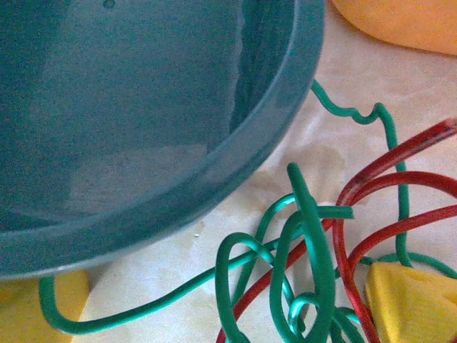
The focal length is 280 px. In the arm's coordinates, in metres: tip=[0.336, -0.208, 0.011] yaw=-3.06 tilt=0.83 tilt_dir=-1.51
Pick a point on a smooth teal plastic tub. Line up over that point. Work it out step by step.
Smooth teal plastic tub: at (143, 107)
Where the gripper would land: (225, 276)
Gap right in the picture ≈ -0.035 m
Gap up in the picture ≈ 0.064 m
Picture right, in the arm's axes = (cos(yaw), sin(yaw)) = (cos(-3.06), sin(-3.06)) = (-0.997, -0.082)
Picture up, in the arm's axes = (-sin(yaw), cos(yaw)) = (0.082, -0.997)
Move = gap right * picture right + gap up * picture up = -0.035 * (-0.997, -0.082) + 0.064 * (0.082, -0.997) = (0.040, -0.061) m
New position = tip + move = (0.336, -0.208) + (0.040, -0.061) = (0.376, -0.269) m
Length of the move = sqrt(0.040^2 + (-0.061)^2) = 0.073 m
Already lined up (within 0.02 m)? 0.073 >= 0.02, so no
